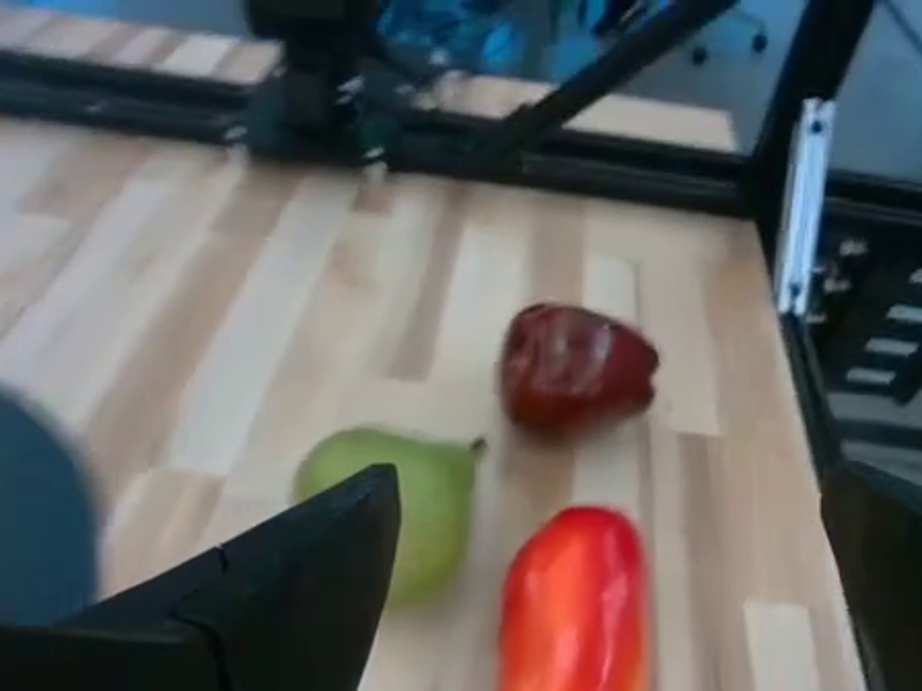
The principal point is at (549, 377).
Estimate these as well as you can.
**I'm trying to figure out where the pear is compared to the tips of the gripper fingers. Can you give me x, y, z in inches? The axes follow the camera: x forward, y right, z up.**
(7.1, -2.4, -0.7)

